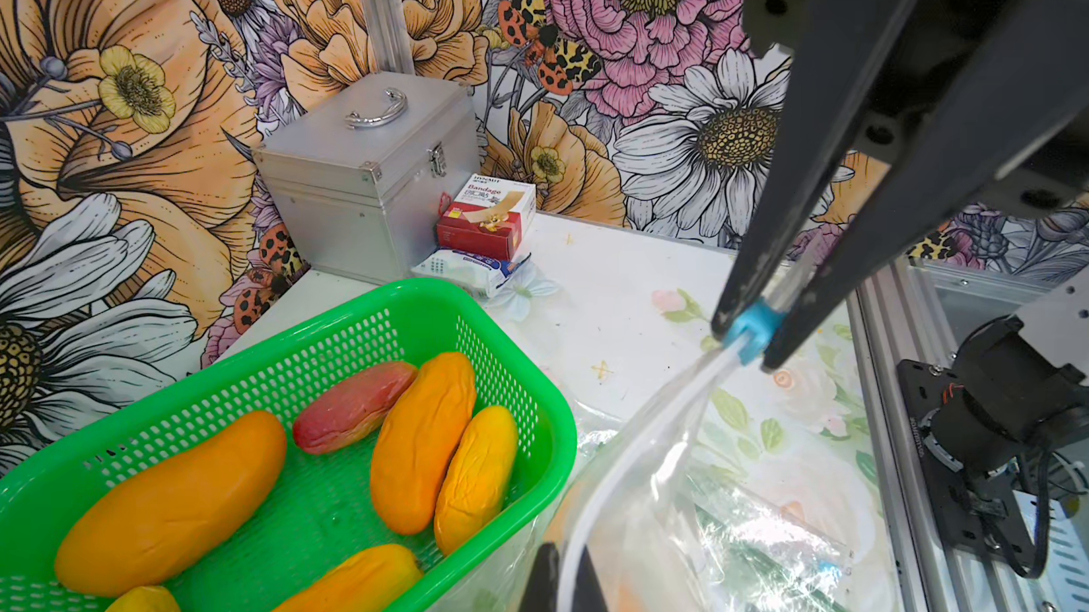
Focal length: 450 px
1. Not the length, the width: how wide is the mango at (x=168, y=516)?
about 7.6 centimeters
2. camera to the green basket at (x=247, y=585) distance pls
about 35.4 centimeters
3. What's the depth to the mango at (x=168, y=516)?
about 33.0 centimeters
